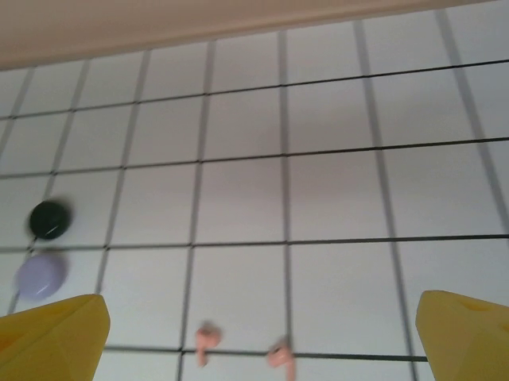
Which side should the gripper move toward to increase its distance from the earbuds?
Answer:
right
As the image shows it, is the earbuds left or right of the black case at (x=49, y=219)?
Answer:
right
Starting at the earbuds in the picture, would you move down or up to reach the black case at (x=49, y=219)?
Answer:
up
